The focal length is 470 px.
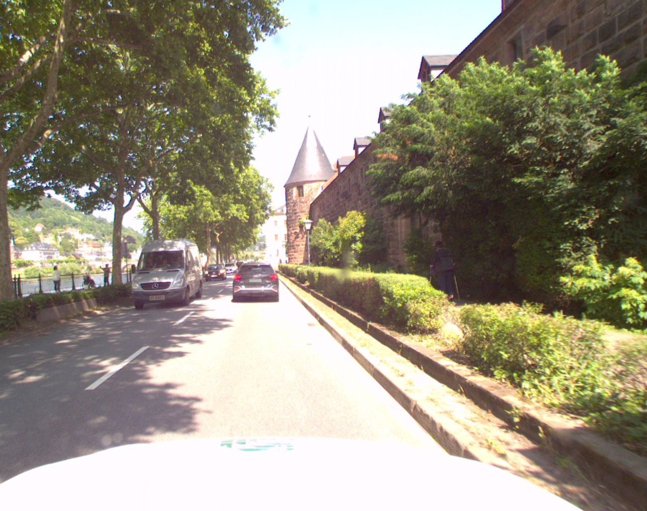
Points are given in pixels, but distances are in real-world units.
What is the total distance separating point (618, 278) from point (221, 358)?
7083 mm

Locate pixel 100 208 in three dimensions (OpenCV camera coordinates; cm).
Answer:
(-2032, -422, 3996)

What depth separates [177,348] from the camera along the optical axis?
794cm

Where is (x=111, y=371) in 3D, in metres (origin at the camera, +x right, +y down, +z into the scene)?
(-3.07, 1.64, 6.32)

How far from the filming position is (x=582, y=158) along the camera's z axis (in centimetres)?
999

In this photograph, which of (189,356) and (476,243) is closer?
(189,356)

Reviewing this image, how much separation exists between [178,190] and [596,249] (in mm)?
38249

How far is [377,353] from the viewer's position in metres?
6.89

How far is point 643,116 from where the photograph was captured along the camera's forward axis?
362 inches

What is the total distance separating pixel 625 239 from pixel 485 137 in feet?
11.1

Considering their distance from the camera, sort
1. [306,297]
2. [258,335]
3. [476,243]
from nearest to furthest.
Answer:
[258,335]
[476,243]
[306,297]

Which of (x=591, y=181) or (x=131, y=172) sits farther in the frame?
(x=131, y=172)

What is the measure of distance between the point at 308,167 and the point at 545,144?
5498cm

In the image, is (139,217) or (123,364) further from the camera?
(139,217)

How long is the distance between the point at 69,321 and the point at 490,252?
39.4 ft

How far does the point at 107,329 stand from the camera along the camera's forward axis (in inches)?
432

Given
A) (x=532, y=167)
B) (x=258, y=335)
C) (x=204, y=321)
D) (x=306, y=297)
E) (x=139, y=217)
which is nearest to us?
(x=258, y=335)

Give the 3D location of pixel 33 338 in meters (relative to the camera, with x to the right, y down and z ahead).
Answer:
(-6.89, 1.94, 10.18)

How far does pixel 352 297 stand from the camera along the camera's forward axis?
1158 cm

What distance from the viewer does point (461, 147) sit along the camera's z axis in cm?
1208

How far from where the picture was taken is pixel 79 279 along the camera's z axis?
103 ft

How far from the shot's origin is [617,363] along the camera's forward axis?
341 cm

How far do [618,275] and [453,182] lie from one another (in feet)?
15.4
